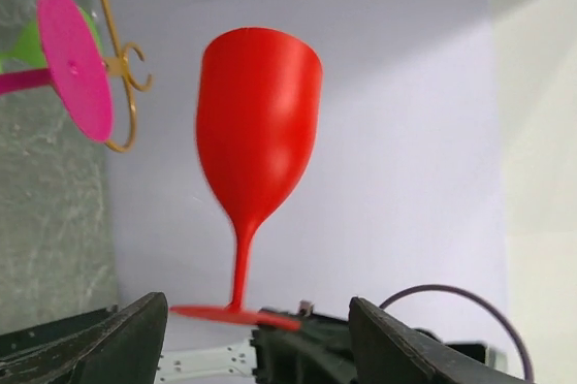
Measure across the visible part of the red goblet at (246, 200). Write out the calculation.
Real span ~ 16.9 cm
Edge pixels: (234, 323), (265, 29)
Span in pixels = sqrt((265 - 234)**2 + (323 - 29)**2) = 296 px
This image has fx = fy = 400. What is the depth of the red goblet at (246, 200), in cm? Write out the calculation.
Depth = focal length * real span / span in pixels = 400 * 16.9 / 296 = 22.8 cm
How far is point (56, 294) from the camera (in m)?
0.686
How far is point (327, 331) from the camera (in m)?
0.266
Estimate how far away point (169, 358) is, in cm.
61.8
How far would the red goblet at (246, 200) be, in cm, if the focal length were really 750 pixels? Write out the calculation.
Depth = focal length * real span / span in pixels = 750 * 16.9 / 296 = 42.8 cm
